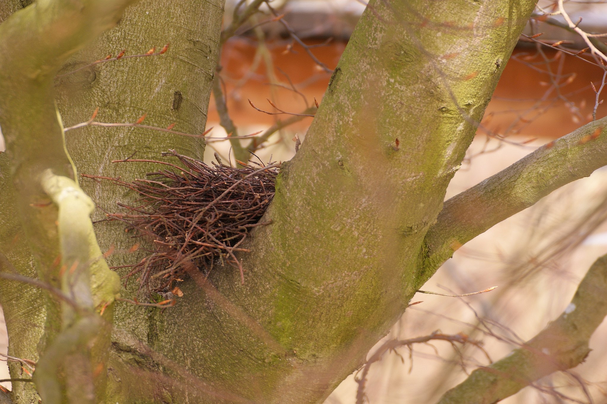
Along the camera's viewing axis, the tangled sticks near (195, 216) is 1.22m out.
Point (381, 185) lies at roughly 1.04m from the camera.
Point (76, 148) sits 1.32m from the camera.
Measured from the camera, the closer of point (201, 185) and point (341, 172) is point (341, 172).
Taking depth into account, point (381, 185) and the tangled sticks near (195, 216) are 0.34m apart.
